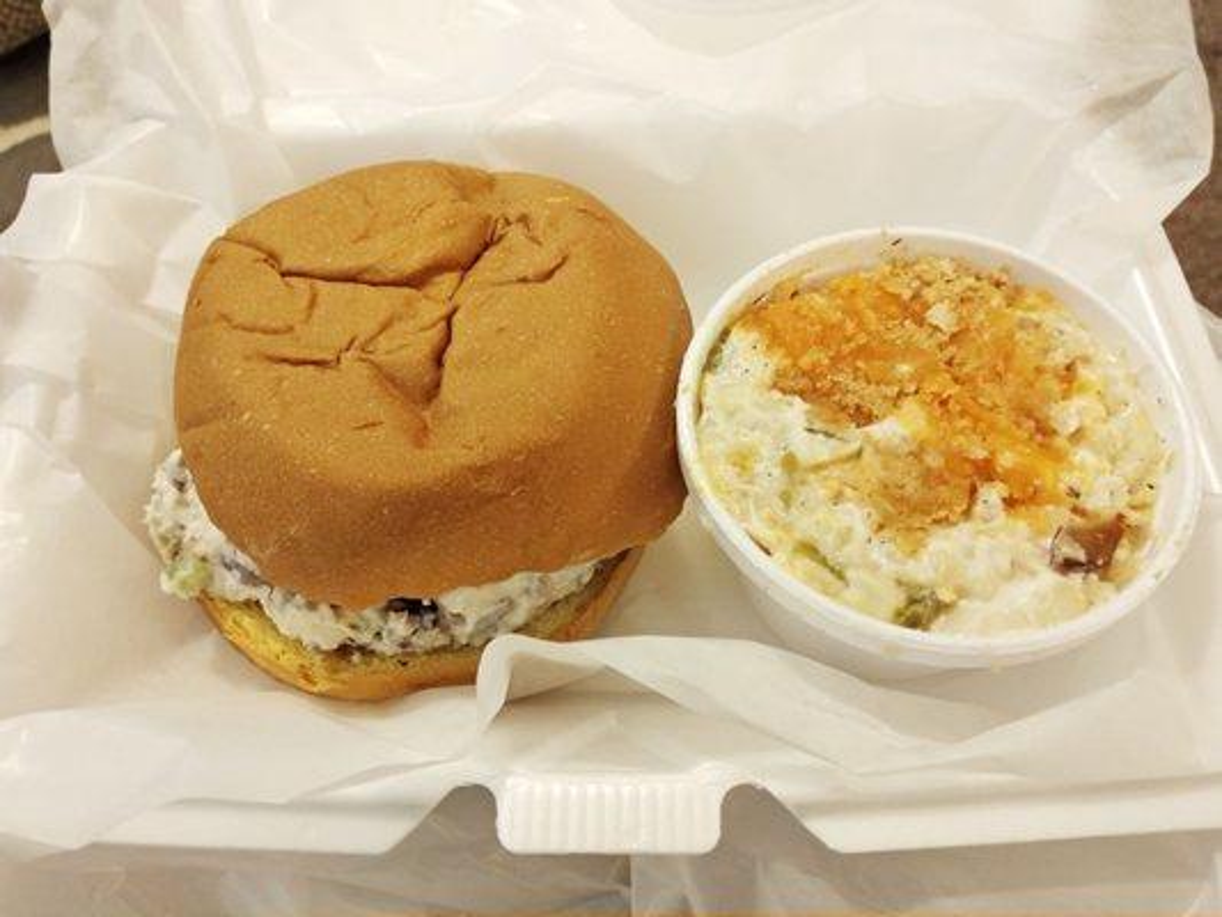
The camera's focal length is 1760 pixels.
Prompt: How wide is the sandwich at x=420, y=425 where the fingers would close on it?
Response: To grasp the sandwich at x=420, y=425, the gripper must open about 4.4 inches.

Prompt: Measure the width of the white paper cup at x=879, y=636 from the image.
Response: To fit around the white paper cup at x=879, y=636, the fingers should spread 4.1 inches.

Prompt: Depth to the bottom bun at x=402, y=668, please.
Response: Relative to the camera, the bottom bun at x=402, y=668 sits at a depth of 14.6 inches.

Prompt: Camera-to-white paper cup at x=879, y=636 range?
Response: The range from the camera to the white paper cup at x=879, y=636 is 13.5 inches.

